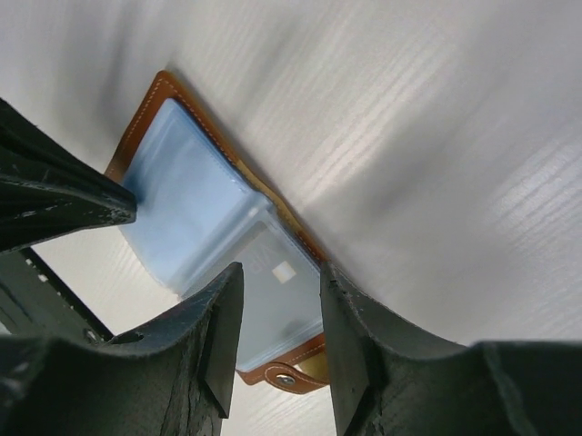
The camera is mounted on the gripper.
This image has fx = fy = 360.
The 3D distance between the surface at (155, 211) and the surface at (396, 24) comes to 149 millimetres.
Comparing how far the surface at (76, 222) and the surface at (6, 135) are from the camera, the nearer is the surface at (6, 135).
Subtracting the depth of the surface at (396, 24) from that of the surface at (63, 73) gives 80 millimetres.
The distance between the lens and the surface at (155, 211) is 198 millimetres.
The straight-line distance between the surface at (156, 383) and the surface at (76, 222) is 169 millimetres.
